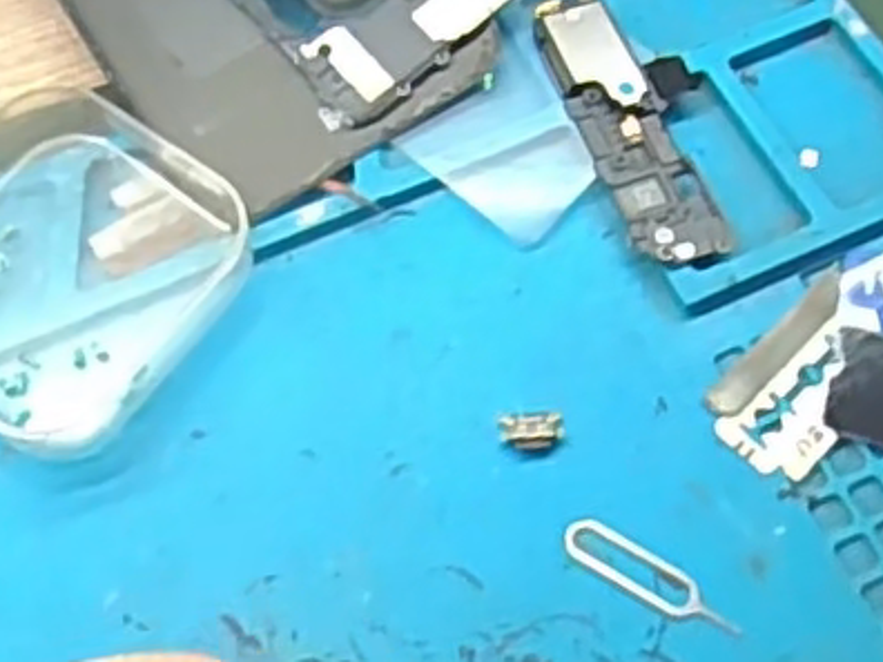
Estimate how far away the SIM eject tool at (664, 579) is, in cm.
22.9
